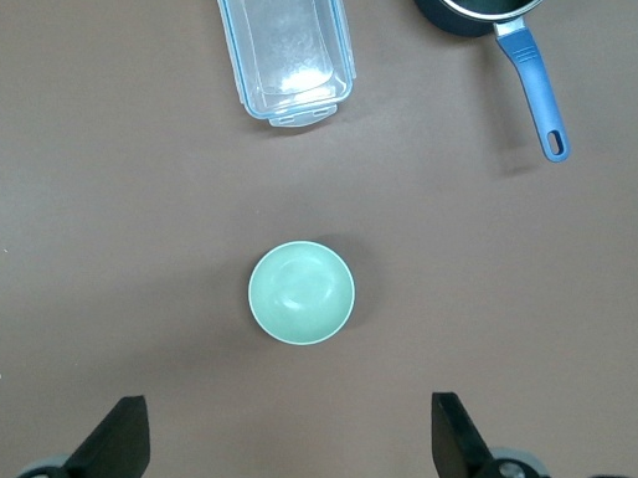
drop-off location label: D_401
Depth estimate for the green bowl at x=302, y=293, please.
64.5 centimetres
The green bowl at x=302, y=293 is how far from the spot at x=509, y=133?
34.8 centimetres
Camera distance of the spot at x=509, y=133?
63.1 centimetres
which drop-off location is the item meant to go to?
It should go to D_401.
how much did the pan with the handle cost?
can't tell from a photo
What depth would a depth sensor at the camera report for the spot at x=490, y=396?
67.9 centimetres
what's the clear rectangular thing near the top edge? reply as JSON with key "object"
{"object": "plastic food container"}
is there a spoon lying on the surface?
No, there's no spoon in view.
